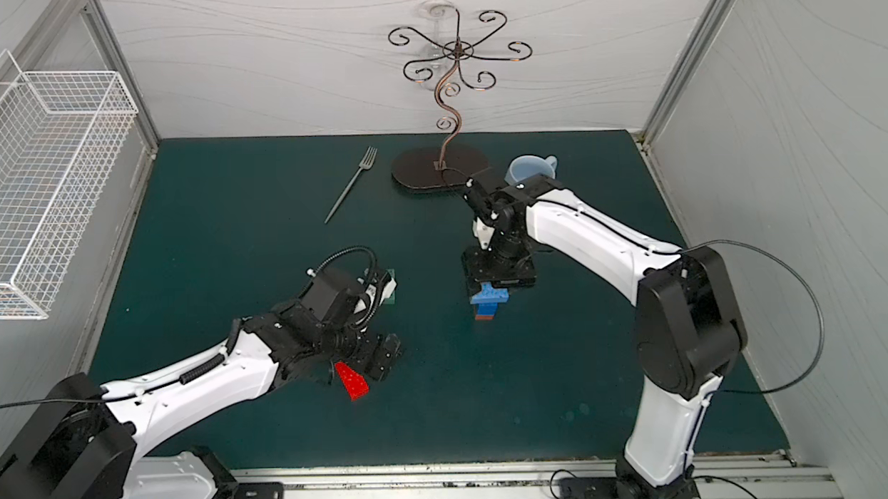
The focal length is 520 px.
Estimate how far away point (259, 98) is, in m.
1.229
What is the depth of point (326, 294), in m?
0.653
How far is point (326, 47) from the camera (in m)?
1.132
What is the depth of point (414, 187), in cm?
113.3
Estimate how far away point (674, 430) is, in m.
0.578
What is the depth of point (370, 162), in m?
1.188
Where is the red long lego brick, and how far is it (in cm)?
(356, 386), 85.6 cm
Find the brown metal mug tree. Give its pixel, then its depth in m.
(429, 168), 1.169 m
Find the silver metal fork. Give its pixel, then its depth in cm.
(371, 154), 119.0 cm
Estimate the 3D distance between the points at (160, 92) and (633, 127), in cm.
111.9
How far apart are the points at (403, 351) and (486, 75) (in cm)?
46.5
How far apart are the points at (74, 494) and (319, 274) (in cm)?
33.0
